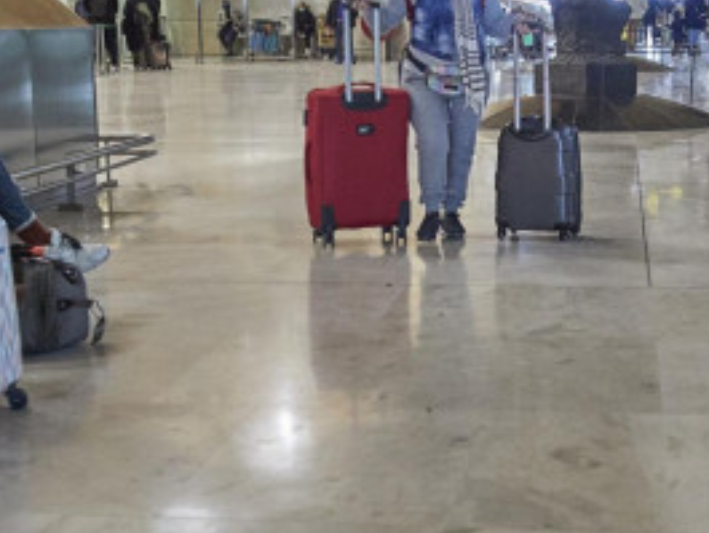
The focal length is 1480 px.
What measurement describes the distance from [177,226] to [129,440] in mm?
3927

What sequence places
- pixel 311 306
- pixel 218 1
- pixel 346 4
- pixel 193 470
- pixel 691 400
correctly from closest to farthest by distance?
pixel 193 470, pixel 691 400, pixel 311 306, pixel 346 4, pixel 218 1

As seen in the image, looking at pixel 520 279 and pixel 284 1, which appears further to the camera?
pixel 284 1

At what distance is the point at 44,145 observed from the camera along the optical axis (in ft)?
28.2

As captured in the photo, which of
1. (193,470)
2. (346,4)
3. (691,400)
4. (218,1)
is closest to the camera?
(193,470)

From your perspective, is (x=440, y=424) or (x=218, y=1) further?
(x=218, y=1)

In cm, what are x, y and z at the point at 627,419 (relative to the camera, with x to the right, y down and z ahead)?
(73, 41, 412)

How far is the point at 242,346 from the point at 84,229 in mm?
3039

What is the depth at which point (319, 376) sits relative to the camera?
460 centimetres

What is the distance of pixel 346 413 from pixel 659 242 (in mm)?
3357

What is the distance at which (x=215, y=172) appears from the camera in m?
10.3

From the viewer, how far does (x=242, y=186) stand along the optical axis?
9.48 meters

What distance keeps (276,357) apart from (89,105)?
16.0 ft

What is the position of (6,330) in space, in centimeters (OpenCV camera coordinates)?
(-99, 18, 415)

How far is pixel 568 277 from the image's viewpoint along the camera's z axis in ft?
20.5

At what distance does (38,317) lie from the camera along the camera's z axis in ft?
16.0

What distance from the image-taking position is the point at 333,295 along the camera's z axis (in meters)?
5.87

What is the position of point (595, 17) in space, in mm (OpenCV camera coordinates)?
(2271, -2363, 14190)

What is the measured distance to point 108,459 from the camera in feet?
12.4

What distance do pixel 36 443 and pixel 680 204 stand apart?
536 cm

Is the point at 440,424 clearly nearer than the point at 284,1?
Yes

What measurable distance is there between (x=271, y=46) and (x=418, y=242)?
3325cm

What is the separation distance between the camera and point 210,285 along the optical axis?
611cm
